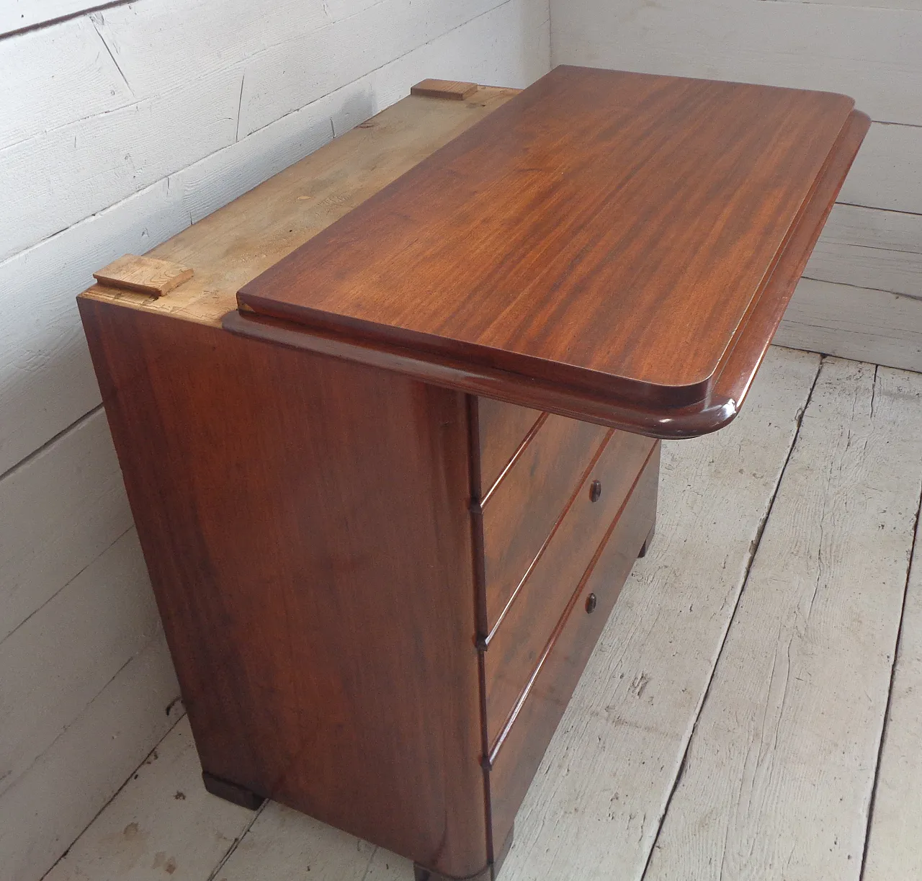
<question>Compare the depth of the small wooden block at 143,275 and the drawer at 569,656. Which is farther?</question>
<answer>The drawer.</answer>
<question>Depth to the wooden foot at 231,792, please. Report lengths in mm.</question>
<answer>~1952 mm.</answer>
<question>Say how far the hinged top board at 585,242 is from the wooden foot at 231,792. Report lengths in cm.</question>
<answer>~94.3 cm.</answer>
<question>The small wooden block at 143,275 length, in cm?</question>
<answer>~10.5 cm.</answer>
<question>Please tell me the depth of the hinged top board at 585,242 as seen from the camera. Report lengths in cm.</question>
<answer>~147.9 cm.</answer>
